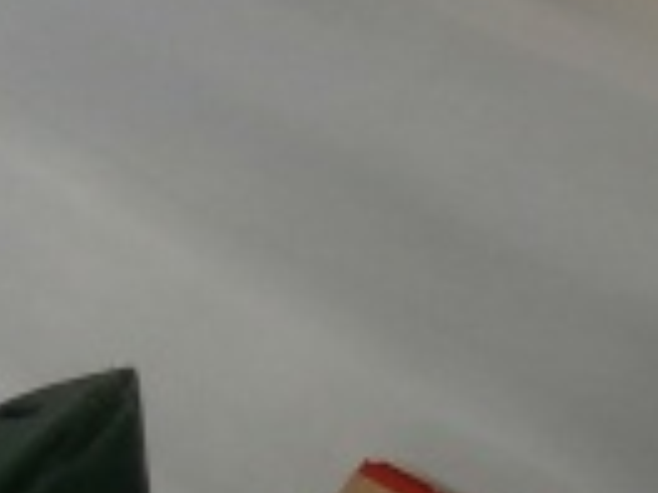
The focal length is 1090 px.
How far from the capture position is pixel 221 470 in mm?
219

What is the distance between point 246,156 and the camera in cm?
26.2

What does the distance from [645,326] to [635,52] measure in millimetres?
75

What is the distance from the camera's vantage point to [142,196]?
0.262 metres

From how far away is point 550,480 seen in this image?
203mm

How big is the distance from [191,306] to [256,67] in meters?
0.068

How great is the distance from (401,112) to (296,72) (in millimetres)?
30

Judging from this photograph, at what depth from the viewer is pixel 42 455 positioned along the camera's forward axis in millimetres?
78

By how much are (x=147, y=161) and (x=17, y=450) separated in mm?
194

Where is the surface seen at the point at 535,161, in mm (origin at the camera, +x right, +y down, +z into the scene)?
(47, -19, 245)

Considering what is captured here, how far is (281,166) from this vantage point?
259mm

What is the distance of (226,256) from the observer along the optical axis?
0.248m

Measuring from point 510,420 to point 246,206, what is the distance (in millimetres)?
81

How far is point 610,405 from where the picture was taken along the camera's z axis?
0.684 ft

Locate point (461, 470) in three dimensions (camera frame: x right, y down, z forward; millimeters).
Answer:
(26, 44, 208)

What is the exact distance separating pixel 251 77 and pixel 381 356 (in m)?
0.086

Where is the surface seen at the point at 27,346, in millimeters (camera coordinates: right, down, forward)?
(-63, 22, 245)

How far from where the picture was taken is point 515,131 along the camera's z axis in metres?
0.251
